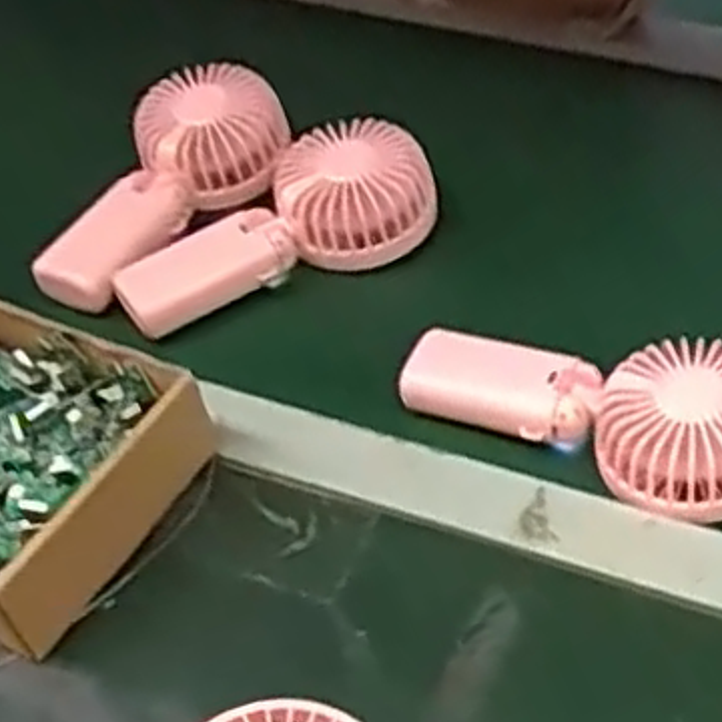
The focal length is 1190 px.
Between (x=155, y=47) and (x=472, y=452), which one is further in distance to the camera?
(x=155, y=47)

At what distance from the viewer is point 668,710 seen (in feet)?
1.499

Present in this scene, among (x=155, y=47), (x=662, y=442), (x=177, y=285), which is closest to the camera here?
(x=662, y=442)

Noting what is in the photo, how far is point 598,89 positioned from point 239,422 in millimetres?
354

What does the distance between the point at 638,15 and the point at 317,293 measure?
28.7cm

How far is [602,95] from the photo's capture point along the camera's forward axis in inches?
30.90

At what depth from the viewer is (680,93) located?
30.60 inches

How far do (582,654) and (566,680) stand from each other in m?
0.014

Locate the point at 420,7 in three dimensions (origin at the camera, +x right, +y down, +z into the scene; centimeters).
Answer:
(4.1, -22.8, 82.0)

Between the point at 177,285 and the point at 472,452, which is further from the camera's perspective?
the point at 177,285

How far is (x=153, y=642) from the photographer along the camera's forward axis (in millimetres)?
511

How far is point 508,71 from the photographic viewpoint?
812 millimetres

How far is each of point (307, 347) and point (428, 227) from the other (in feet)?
0.341

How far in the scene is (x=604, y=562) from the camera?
20.05 inches

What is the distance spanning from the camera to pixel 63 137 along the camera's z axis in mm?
1242

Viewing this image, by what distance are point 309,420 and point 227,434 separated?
0.040 metres

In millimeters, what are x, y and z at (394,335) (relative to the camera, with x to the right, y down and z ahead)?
(18, -12, 617)

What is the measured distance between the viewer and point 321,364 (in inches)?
24.33

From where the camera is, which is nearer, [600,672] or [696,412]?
[600,672]

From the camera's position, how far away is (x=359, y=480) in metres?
0.561

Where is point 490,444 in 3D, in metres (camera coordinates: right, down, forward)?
(0.062, 0.040, 0.566)

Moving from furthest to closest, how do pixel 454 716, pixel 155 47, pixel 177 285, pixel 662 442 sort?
pixel 155 47 > pixel 177 285 > pixel 662 442 > pixel 454 716

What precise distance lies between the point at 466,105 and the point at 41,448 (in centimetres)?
39.4
